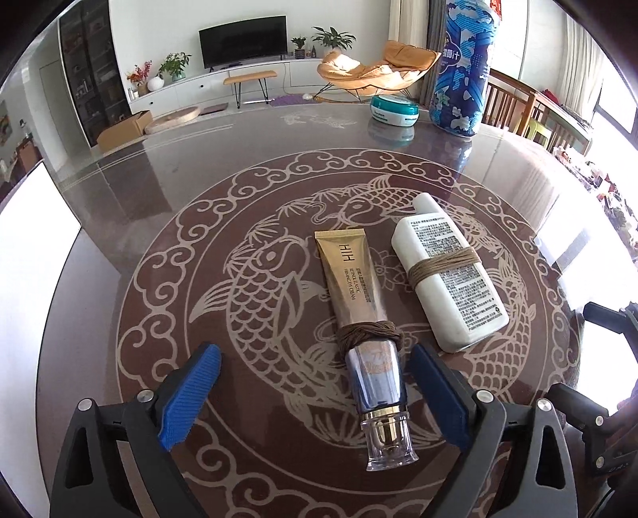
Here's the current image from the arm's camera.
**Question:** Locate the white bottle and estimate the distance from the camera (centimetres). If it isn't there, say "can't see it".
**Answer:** x=447, y=275, 12.2cm

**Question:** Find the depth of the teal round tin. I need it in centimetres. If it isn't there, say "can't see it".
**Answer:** 26.6

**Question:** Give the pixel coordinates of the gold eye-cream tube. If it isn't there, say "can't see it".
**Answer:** x=359, y=315

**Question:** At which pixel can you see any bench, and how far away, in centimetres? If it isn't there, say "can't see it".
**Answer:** x=251, y=77, 163.9cm

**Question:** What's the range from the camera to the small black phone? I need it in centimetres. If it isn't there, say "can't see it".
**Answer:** can't see it

